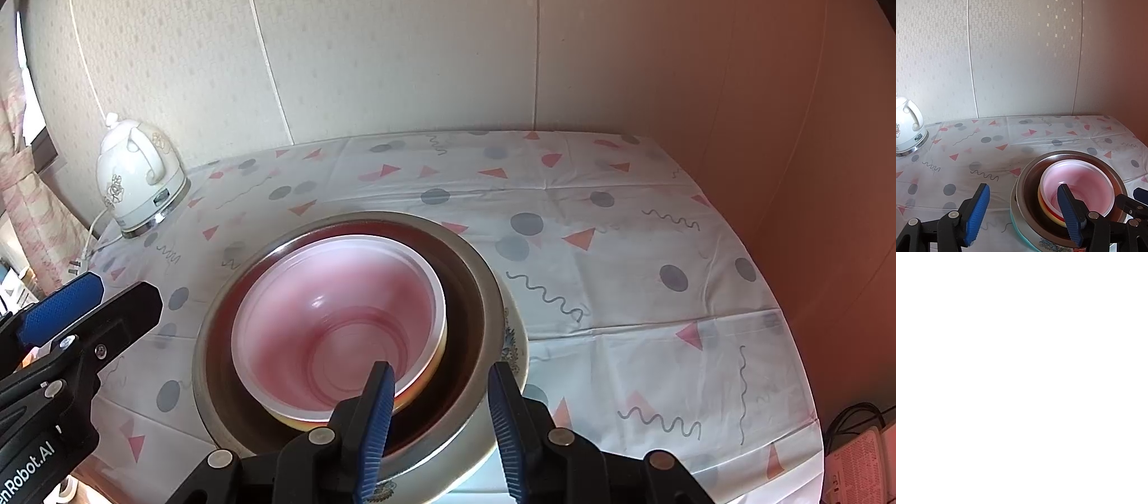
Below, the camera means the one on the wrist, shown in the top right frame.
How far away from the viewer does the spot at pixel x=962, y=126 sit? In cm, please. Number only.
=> 47.8
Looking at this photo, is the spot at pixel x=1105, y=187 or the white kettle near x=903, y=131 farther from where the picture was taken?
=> white kettle near x=903, y=131
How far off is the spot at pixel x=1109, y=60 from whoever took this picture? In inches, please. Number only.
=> 19.8
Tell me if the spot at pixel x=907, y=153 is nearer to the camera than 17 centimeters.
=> no
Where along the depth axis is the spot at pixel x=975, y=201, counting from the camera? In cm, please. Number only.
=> 8.3
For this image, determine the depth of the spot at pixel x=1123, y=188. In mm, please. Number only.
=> 177
